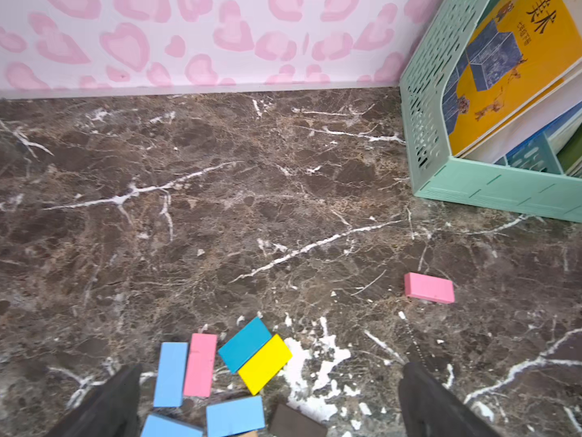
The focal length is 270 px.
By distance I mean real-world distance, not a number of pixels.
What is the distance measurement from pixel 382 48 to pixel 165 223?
50.4 cm

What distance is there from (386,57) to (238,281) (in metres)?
0.501

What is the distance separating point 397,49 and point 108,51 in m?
0.525

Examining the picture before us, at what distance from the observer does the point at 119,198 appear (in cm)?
38.2

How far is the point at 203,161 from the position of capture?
1.416ft

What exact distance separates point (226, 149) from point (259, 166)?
0.063 meters

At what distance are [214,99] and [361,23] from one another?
0.288 metres

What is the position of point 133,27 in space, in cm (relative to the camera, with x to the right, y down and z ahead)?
(-25.0, -28.2, 41.6)

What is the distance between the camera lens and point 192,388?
289 millimetres

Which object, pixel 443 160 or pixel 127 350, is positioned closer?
pixel 127 350

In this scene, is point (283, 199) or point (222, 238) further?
point (283, 199)

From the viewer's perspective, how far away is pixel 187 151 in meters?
0.435

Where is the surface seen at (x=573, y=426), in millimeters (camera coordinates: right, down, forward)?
(346, 240, 356)

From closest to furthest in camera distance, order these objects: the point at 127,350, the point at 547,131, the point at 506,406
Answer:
the point at 127,350, the point at 506,406, the point at 547,131

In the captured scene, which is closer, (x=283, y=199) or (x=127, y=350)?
(x=127, y=350)

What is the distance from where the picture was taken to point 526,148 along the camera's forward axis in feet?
1.523

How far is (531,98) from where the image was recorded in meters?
0.341

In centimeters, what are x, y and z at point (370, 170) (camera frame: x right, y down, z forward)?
(13.2, -7.7, 47.6)

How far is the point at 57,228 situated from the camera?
34.9 centimetres

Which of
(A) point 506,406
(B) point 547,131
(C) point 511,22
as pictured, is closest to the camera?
(A) point 506,406

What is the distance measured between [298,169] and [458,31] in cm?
28.9

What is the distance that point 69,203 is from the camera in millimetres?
366

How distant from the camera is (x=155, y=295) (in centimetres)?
33.6
